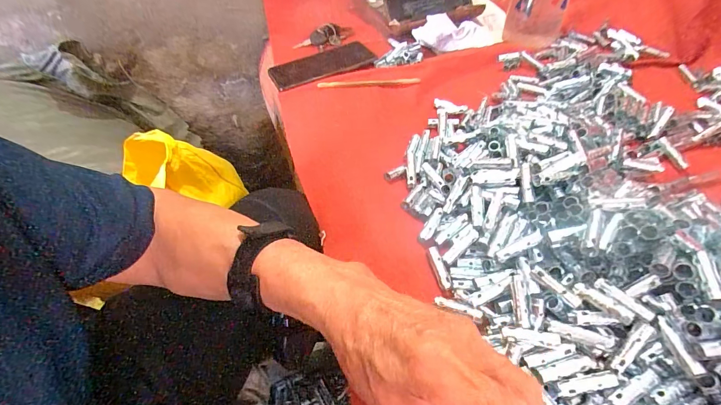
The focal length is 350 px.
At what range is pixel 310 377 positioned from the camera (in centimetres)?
47.3

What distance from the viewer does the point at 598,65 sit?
483 mm

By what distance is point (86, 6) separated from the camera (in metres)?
0.61

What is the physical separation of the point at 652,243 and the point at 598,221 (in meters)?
0.04

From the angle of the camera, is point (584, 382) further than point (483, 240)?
No

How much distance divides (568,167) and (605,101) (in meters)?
0.19

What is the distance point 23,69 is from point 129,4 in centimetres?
22.5

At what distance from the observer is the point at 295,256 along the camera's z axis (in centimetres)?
25.9

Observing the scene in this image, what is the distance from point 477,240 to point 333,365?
281 mm

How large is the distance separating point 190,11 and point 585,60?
681 mm

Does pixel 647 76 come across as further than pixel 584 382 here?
Yes

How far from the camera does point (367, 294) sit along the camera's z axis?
0.22 m

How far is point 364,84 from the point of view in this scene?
495 millimetres

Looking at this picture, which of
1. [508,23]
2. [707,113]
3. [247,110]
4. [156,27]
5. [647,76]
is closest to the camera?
[707,113]

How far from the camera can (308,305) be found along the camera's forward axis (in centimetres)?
22.9

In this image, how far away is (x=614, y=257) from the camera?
266mm

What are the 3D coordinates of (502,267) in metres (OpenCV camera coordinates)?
(0.120, 0.056, 0.296)

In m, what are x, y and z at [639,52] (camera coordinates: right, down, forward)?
(0.418, -0.224, 0.523)

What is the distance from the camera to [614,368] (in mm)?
243

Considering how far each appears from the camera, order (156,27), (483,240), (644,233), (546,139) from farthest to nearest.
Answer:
(156,27), (546,139), (483,240), (644,233)

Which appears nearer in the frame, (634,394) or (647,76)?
(634,394)

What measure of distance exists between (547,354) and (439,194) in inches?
6.49

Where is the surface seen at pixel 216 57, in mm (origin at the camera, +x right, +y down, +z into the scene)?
(-301, -303, 730)
